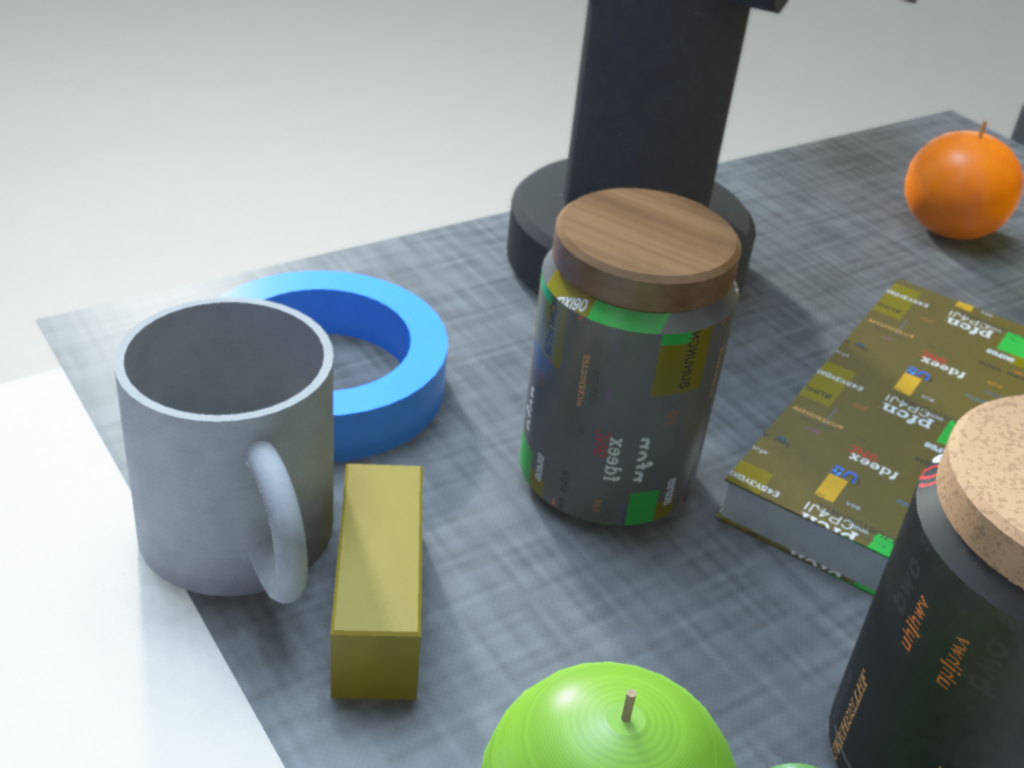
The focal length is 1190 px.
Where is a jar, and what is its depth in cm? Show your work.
Location: (627, 354)
Edge pixels: (585, 520), (661, 192)
Span in pixels = sqrt((661 - 585)**2 + (520 - 192)**2) = 337 px
Real span ~ 12.5 cm
Depth = focal length * real span / span in pixels = 1190 * 12.5 / 337 = 44.1 cm
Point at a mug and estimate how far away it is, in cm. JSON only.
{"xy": [223, 456], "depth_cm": 37.6}
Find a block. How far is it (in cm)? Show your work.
Location: (378, 585)
Edge pixels: (335, 581), (421, 582)
Span in pixels = sqrt((421 - 335)**2 + (582 - 581)**2) = 86 px
Real span ~ 2.7 cm
Depth = focal length * real span / span in pixels = 1190 * 2.7 / 86 = 37.4 cm
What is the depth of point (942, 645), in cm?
31.5
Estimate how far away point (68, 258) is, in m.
2.16
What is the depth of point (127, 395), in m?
0.38
